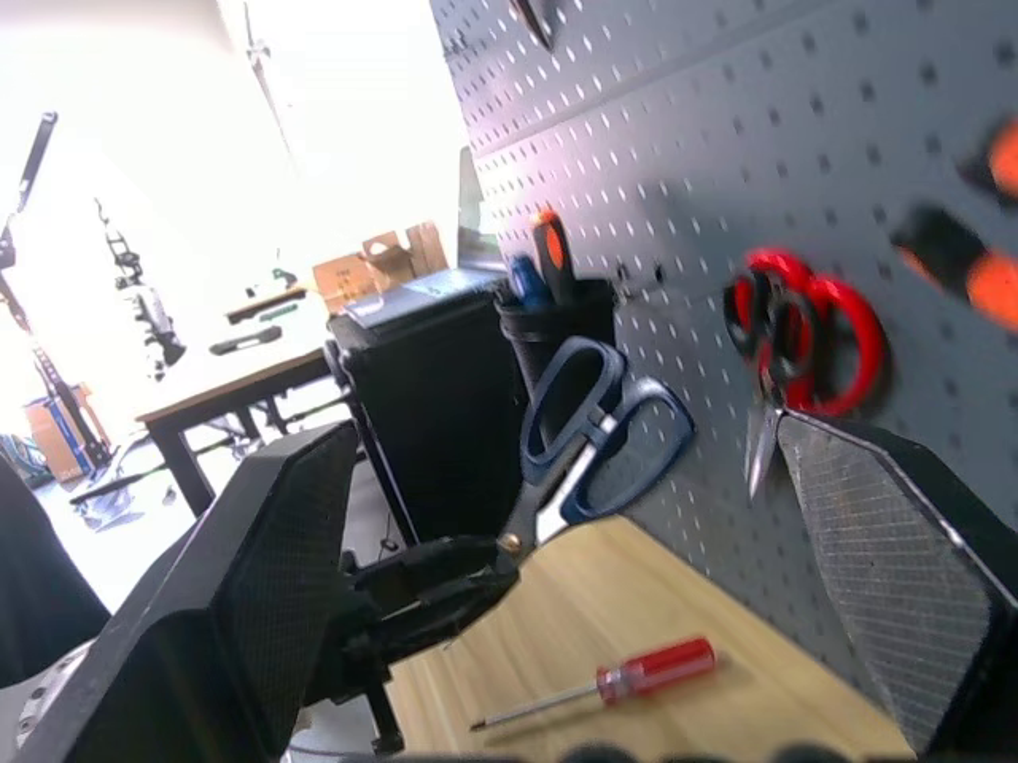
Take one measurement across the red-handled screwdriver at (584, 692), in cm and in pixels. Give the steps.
Real size ≈ 17.8 cm
Edge pixels: (471, 729), (712, 652)
Size in pixels = √((712 - 471)² + (729 - 652)²) = 253 px
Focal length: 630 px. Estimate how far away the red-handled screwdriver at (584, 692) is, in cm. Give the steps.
Depth = focal length × real size / size in pixels = 630 × 17.8 / 253 = 44.3 cm
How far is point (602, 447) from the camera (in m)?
0.288
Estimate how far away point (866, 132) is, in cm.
24.4
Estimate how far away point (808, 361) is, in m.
0.296
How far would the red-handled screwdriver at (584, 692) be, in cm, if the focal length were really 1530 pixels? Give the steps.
Depth = focal length × real size / size in pixels = 1530 × 17.8 / 253 = 107.6 cm
